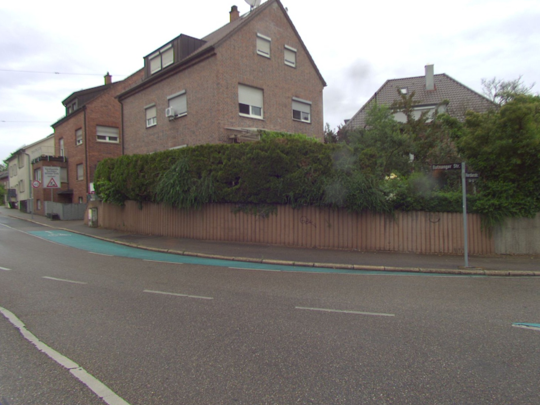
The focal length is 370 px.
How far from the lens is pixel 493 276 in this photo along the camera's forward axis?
9661 mm

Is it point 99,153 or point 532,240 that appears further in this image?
point 99,153

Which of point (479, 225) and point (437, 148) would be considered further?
point (437, 148)

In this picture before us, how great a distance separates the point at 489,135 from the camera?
529 inches

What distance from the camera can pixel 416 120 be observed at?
27.8 meters

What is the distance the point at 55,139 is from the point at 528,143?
37.8 meters

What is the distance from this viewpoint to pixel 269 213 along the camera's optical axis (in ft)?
49.0

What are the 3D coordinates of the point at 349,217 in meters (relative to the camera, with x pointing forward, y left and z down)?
(14.35, -3.05, 0.58)

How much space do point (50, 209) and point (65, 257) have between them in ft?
70.5

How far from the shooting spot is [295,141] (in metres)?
14.4

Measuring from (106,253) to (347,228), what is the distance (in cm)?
883

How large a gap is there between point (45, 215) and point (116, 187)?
17.0m

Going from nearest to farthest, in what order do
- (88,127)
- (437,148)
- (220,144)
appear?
(220,144) → (437,148) → (88,127)

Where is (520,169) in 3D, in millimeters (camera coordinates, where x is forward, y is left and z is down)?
(14040, -9426, -1195)

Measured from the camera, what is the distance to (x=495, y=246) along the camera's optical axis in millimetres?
14461

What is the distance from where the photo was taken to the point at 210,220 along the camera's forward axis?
1587 cm

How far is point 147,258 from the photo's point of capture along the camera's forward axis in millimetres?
11796

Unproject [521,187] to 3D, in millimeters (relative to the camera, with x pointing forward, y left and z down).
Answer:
(14250, -9584, -578)

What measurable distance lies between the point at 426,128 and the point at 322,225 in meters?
14.4

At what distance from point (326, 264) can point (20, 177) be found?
141 ft

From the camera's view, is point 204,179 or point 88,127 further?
point 88,127

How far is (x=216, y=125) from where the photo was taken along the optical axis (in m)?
18.1

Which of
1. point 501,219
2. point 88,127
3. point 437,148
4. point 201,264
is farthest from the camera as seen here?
point 88,127
